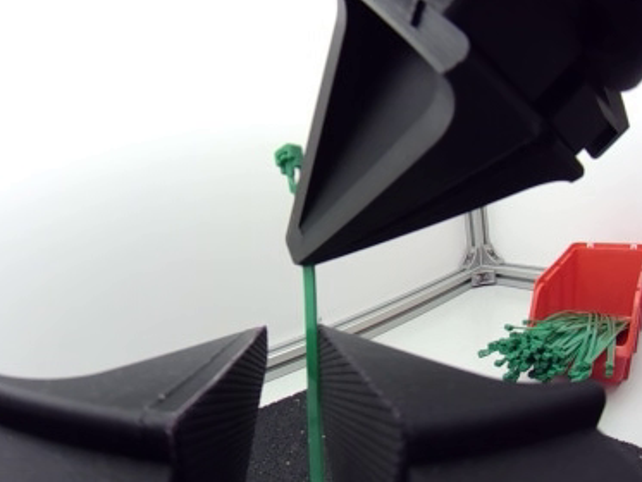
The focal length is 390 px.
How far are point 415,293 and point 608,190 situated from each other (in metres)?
0.427

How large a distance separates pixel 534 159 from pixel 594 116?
22 mm

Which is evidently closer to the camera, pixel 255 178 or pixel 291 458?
pixel 291 458

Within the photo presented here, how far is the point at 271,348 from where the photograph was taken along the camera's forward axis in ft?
1.995

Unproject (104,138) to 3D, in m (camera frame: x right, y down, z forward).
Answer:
(-0.301, -0.143, 0.472)

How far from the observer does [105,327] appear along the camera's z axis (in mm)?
490

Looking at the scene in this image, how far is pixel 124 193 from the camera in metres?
0.495

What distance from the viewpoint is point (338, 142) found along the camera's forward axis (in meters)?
0.092

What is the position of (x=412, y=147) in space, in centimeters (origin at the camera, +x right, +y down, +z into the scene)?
(1.7, -1.7, 6.7)

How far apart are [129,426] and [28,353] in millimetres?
577

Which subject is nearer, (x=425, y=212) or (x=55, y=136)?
(x=425, y=212)

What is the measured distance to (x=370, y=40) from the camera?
0.075 metres

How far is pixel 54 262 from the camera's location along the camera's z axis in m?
0.448

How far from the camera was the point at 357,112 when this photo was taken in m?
0.087

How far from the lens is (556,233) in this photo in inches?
26.67

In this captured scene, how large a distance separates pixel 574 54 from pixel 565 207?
0.737 metres

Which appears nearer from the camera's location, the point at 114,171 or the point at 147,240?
the point at 114,171

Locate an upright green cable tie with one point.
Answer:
[314,398]
